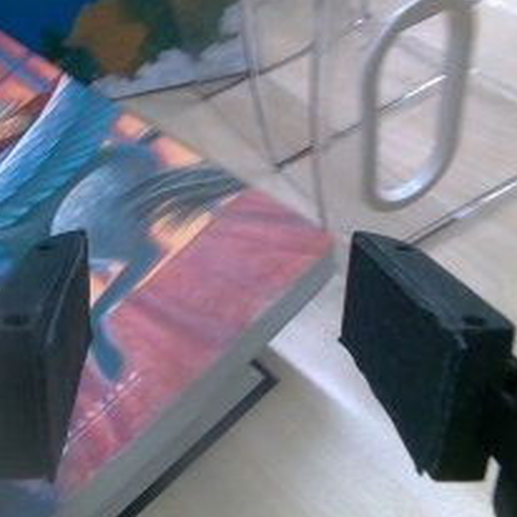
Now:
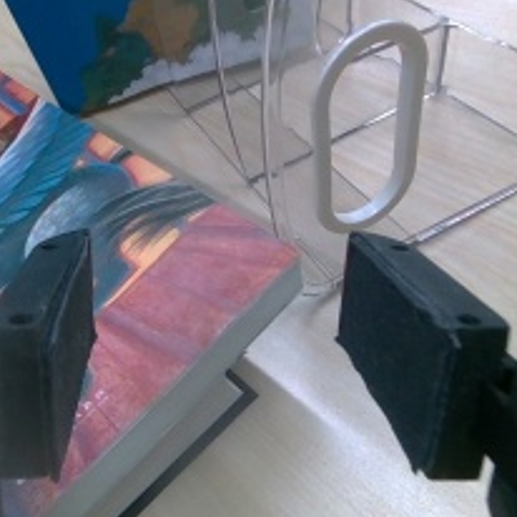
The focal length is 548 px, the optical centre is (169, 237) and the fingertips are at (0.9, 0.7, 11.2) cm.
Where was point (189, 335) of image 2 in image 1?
[223, 319]
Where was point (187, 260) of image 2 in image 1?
[220, 245]
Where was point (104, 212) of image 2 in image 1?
[133, 193]
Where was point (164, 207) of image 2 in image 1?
[196, 189]
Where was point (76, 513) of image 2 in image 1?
[107, 491]
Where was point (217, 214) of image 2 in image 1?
[249, 199]
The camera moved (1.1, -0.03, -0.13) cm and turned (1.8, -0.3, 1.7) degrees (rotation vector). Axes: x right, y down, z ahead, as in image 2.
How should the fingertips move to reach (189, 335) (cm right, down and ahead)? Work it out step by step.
In image 1: (223, 319)
Lens distortion: small
With the camera's turn undone = (223, 319) rotated by (-1.8, 0.3, -1.7) degrees = (229, 335)
Disparity in x = 229 - 189 = 40 px
Pixels from centre = 229 - 169 = 60 px
Depth = (focal length · move right - pixels from centre · move ahead) / disparity = (548 · 1.1 - 60 · (-0.13)) / 40 = (602.8 - (-7.8)) / 40 = 610.6 / 40 = 15.3 cm
Right of the camera = (x - centre x) · depth / focal length = (189 - 169) · 15.3 / 548 = 0.6 cm
Down from the camera = (y - centre y) · depth / focal length = (335 - 237) · 15.3 / 548 = 2.7 cm
From the fingertips = (right, down, depth) - fingertips = (0.6, 2.7, 15.3) - (0.9, 0.7, 11.2) = (-0.3, 2.0, 4.1) cm
If I closed now, would that point be between the fingertips? no
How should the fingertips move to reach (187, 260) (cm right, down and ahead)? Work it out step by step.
In image 1: (220, 245)
Lens distortion: small
With the camera's turn undone = (220, 245) rotated by (-1.8, 0.3, -1.7) degrees = (223, 261)
Disparity in x = 223 - 187 = 36 px
Pixels from centre = 223 - 169 = 54 px
Depth = (focal length · move right - pixels from centre · move ahead) / disparity = (548 · 1.1 - 54 · (-0.13)) / 36 = (602.8 - (-7.02)) / 36 = 609.82 / 36 = 16.9 cm
Right of the camera = (x - centre x) · depth / focal length = (187 - 169) · 16.9 / 548 = 0.6 cm
Down from the camera = (y - centre y) · depth / focal length = (260 - 237) · 16.9 / 548 = 0.7 cm
From the fingertips = (right, down, depth) - fingertips = (0.6, 0.7, 16.9) - (0.9, 0.7, 11.2) = (-0.3, 0.0, 5.7) cm
If I closed now, would that point be between the fingertips? no
